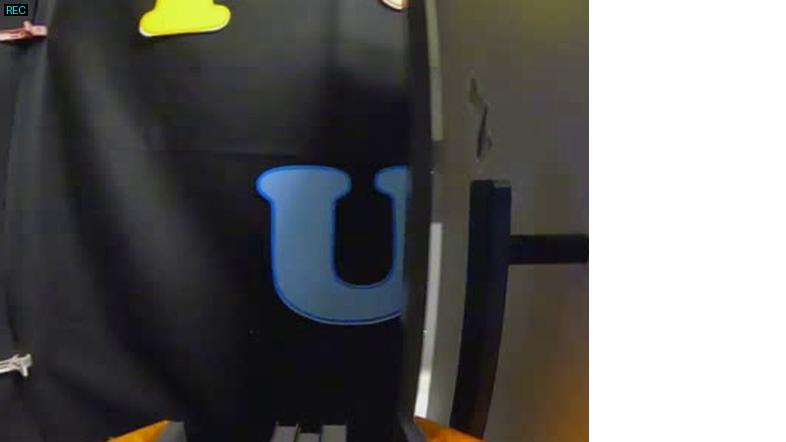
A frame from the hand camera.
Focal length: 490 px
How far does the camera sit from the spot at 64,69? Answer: Roughly 33 inches
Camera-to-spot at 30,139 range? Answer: Roughly 31 inches
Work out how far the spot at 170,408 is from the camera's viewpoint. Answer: Roughly 36 inches
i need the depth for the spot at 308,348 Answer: Roughly 36 inches
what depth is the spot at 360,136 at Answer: Roughly 34 inches
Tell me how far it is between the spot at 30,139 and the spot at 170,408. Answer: Roughly 27 inches
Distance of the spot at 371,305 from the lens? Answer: Roughly 35 inches
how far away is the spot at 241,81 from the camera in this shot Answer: Roughly 34 inches
